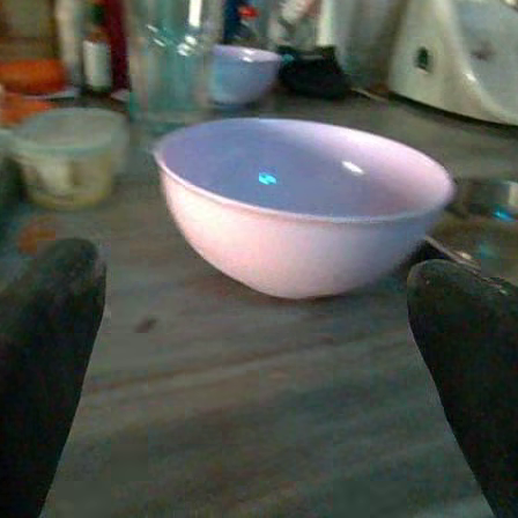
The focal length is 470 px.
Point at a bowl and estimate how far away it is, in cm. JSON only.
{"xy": [246, 214], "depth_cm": 17.6}
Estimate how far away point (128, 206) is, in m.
0.296
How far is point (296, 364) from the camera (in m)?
0.182
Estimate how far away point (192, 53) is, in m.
0.385
